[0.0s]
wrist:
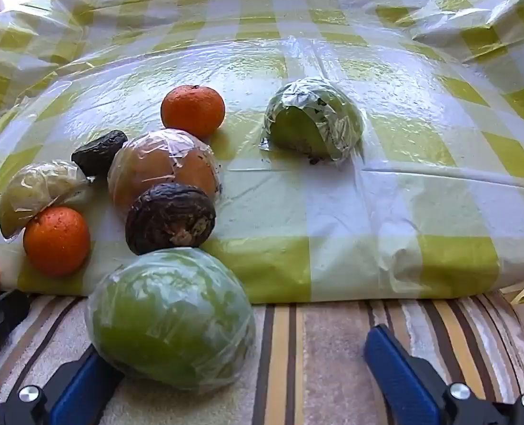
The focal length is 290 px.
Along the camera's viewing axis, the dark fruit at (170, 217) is 111 mm out.
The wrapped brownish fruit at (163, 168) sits 134 mm from the camera.
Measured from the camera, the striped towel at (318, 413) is 76 mm away.
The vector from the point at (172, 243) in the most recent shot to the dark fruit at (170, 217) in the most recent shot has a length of 11 mm.
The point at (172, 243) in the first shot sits 112 mm from the camera.
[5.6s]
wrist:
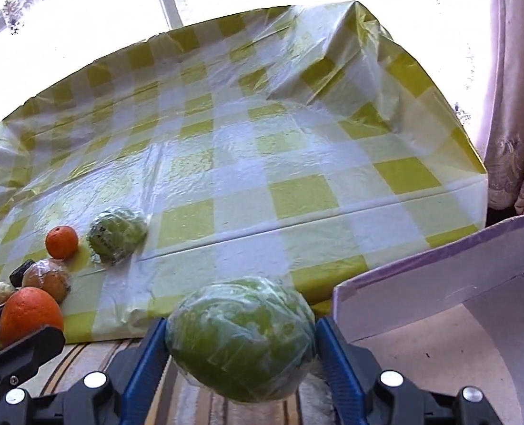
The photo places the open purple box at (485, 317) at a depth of 243 mm.
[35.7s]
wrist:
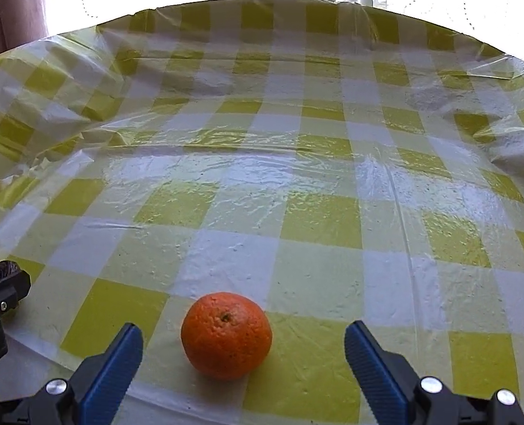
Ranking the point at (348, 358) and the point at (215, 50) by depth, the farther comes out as the point at (215, 50).
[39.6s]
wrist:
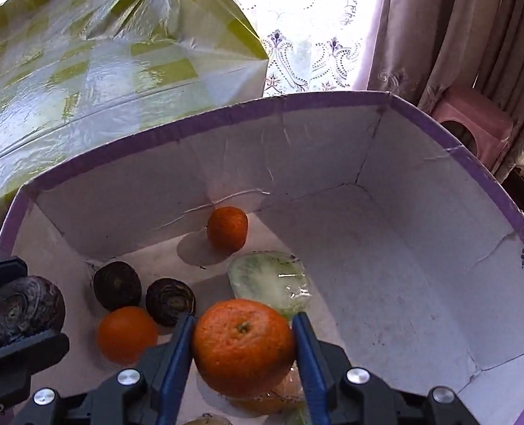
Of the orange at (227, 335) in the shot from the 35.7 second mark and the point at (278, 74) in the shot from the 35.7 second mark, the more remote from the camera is the point at (278, 74) in the shot from the 35.7 second mark.
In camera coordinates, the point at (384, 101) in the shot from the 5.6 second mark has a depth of 328 mm.
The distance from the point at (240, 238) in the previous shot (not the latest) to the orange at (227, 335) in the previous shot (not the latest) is 91 mm.
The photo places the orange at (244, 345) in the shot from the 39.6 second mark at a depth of 95 mm.
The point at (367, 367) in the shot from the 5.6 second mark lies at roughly 78 mm from the camera.
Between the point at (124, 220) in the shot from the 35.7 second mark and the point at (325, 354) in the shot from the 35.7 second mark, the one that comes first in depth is the point at (325, 354) in the shot from the 35.7 second mark.
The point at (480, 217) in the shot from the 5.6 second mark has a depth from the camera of 211 mm.
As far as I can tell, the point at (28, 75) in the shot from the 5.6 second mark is 544 mm from the camera.
